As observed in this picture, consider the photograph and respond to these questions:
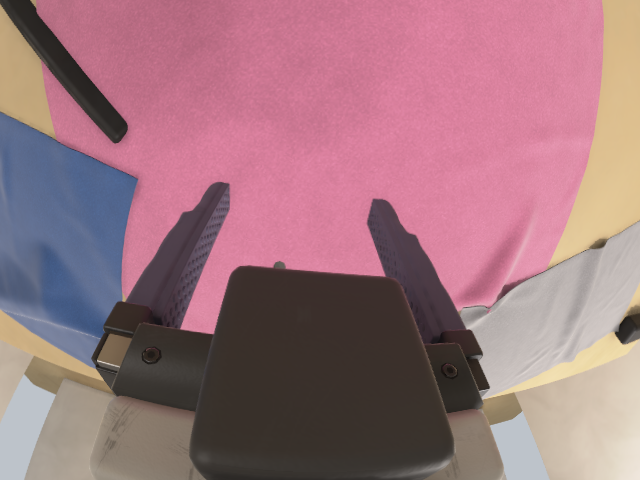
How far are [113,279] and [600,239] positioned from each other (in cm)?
58.7

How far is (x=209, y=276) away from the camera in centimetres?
25.9

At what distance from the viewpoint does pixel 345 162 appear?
0.208 m

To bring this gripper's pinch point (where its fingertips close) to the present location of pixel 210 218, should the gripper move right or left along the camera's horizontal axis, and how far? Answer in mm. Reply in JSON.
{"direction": "left", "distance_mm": 37}

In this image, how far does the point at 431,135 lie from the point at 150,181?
0.219 meters

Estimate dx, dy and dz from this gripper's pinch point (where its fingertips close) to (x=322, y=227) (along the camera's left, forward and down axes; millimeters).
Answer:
(-13, 70, 11)

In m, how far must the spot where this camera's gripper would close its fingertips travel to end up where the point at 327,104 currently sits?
0.074

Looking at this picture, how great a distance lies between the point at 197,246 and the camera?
108 millimetres

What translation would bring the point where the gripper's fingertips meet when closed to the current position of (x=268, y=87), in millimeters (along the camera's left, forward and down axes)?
(23, 9, -80)

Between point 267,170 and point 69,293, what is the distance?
0.944 ft

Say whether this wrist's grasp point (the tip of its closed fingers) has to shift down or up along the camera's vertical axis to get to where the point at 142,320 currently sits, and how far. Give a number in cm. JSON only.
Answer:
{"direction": "down", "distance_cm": 4.3}

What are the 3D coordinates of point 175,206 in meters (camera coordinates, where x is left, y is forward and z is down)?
(0.117, 0.219, -0.027)

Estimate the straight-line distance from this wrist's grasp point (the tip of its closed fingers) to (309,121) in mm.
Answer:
64

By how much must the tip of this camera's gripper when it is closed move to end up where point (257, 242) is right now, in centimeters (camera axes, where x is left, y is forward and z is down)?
(4.1, 7.4, 2.3)

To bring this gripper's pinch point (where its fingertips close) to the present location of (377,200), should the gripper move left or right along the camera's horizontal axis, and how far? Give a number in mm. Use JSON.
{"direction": "right", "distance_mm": 44}

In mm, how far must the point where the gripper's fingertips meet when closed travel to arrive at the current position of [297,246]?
83

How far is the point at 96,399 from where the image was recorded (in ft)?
5.761

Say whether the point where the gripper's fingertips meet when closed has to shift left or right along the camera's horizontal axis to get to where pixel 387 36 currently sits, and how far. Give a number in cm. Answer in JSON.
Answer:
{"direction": "right", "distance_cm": 5.5}

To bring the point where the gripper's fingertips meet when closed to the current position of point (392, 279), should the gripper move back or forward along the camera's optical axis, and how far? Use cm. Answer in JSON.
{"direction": "back", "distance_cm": 11.4}

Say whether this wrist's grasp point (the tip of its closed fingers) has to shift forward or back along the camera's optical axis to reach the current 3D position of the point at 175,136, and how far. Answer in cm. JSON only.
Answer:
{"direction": "forward", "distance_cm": 2.1}
